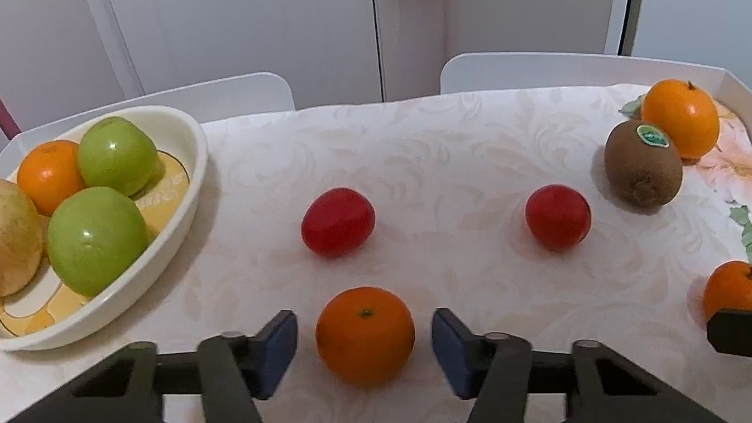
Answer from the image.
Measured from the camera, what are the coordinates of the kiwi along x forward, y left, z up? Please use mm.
(184, -147, 32)
